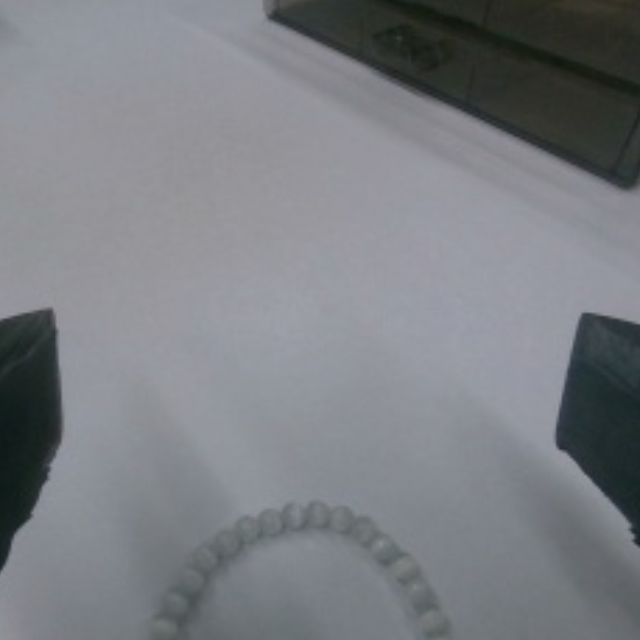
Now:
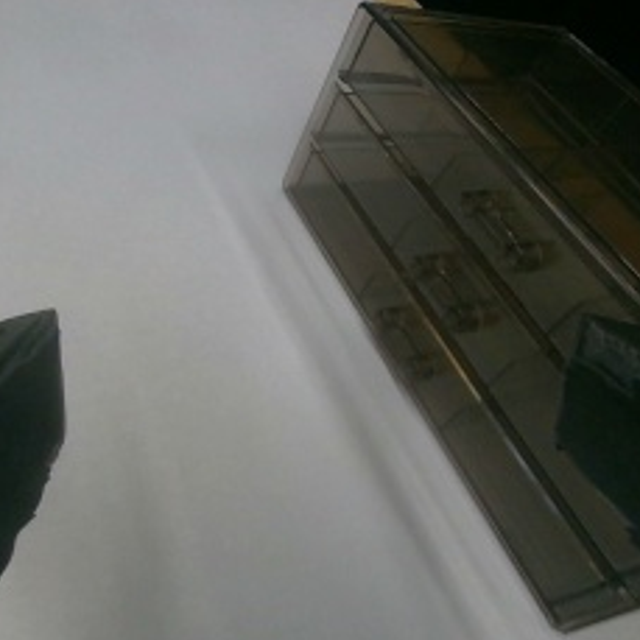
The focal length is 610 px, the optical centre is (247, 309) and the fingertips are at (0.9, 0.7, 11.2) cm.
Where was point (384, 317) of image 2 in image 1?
[382, 38]
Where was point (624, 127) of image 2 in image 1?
out of view
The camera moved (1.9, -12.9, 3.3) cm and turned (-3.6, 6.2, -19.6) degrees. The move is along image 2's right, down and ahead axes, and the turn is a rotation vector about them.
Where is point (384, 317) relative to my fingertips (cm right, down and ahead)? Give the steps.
Same point in image 1: (382, 38)
Lens distortion: small
Without the rotation = (382, 38) rotated by (3.6, -6.2, 19.6) degrees = (407, 50)
Shift in y = 50 - 317 = -267 px
Pixels from centre = 50 - 309 = -259 px
Depth = (focal length × move down - pixels from centre × move ahead) / shift = (610 × (-12.9) - (-259) × 3.3) / (-267) = (-7869 - (-854.7)) / (-267) = -7014.3 / (-267) = 26.3 cm
Right of the camera = (x - centre x) × depth / focal length = (384 - 247) × 26.3 / 610 = 5.9 cm
Down from the camera = (y - centre y) × depth / focal length = (317 - 309) × 26.3 / 610 = 0.3 cm
Offset = (right, down, depth) - fingertips = (5.9, 0.3, 26.3) - (0.9, 0.7, 11.2) = (5.0, -0.4, 15.1) cm
Is that point where the fingertips would close? no
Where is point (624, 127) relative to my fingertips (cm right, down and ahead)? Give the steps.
Same point in image 1: out of view, so can't triangulate
Estimated depth ≈ 28.6 cm
Right of the camera ≈ 17.9 cm
Down from the camera ≈ -8.7 cm
Offset = (right, down, depth) - fingertips = (17.9, -8.7, 28.6) - (0.9, 0.7, 11.2) = (17.0, -9.4, 17.4) cm
Is that point where the fingertips would close? no
